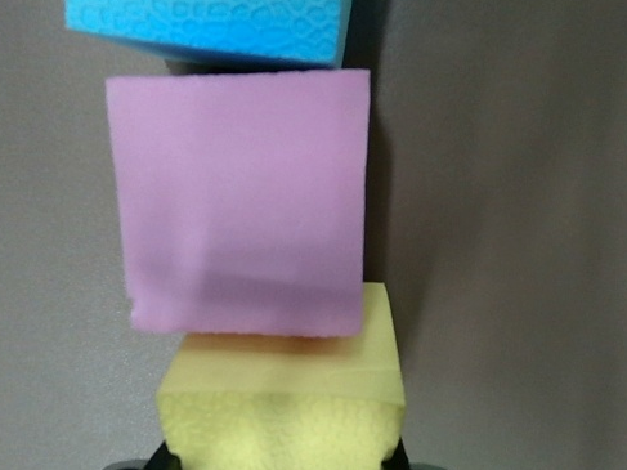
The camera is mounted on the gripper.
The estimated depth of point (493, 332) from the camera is 195 mm.
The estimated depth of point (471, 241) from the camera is 185 mm.
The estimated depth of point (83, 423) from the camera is 198 mm.
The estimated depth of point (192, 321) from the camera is 126 mm.
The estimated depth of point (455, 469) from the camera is 211 mm.
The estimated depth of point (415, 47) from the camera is 168 mm.
